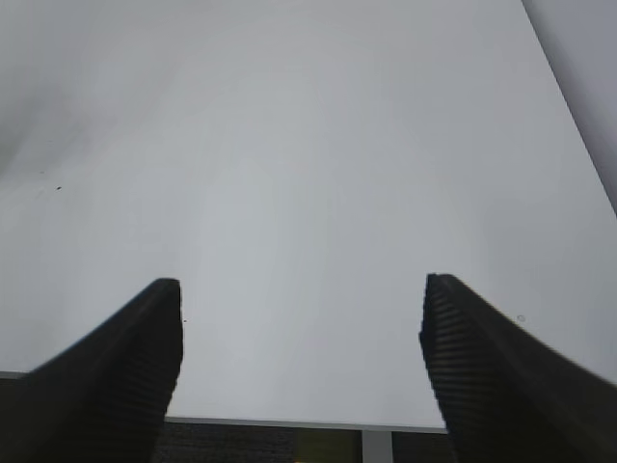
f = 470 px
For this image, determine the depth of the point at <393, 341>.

35.9 cm

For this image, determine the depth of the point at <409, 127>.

49.7 cm

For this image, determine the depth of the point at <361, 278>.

38.8 cm

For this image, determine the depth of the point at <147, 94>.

49.8 cm

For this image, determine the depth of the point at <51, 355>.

33.6 cm

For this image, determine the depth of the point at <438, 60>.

56.8 cm

